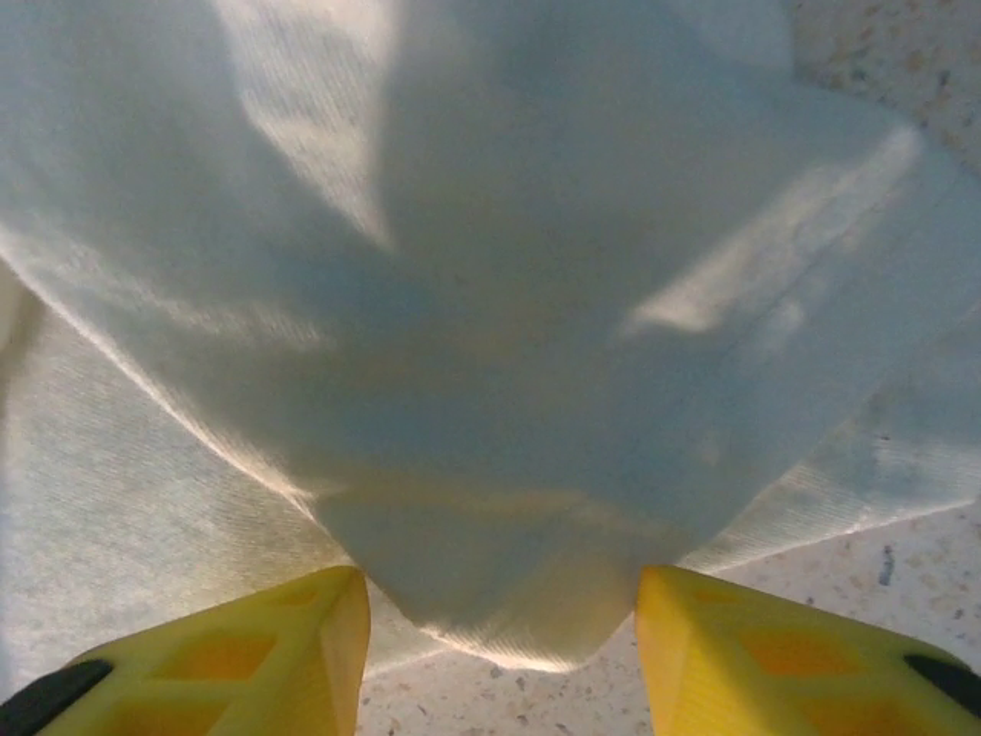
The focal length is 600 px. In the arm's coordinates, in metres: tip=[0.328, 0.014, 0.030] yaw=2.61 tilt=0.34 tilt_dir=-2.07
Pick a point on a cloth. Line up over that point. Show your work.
Cloth: at (506, 459)
Where the gripper would land: (501, 591)
Offset right in the image: about 0.001 m
Offset up in the image: about 0.020 m
Image right, in the arm's axes = (cos(yaw), sin(yaw)) = (cos(2.61), sin(2.61)) = (-0.862, 0.507)
Image up, in the arm's axes = (-sin(yaw), cos(yaw)) = (-0.507, -0.862)
Move = offset right * image right + offset up * image up = 0.001 * (-0.862, 0.507) + 0.020 * (-0.507, -0.862) = (-0.011, -0.017) m
Goal = tip + move = (0.328, 0.014) + (-0.011, -0.017) = (0.317, -0.003) m
Distance to move = sqrt((-0.011)^2 + (-0.017)^2) = 0.02025 m
Already lined up (within 0.02 m)? 0.02025 >= 0.02, so no
